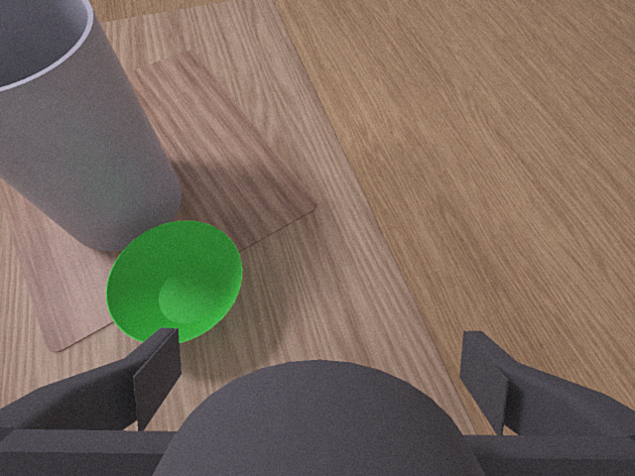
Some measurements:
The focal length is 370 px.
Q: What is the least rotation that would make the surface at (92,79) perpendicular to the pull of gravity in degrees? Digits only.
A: 90
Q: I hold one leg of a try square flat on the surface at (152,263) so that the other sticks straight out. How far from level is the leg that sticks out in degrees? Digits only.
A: 37
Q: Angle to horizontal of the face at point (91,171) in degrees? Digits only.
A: 90
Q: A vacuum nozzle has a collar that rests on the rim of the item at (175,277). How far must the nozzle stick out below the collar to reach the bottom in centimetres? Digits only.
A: 3.8
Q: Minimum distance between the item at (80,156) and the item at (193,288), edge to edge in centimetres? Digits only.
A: 2.2
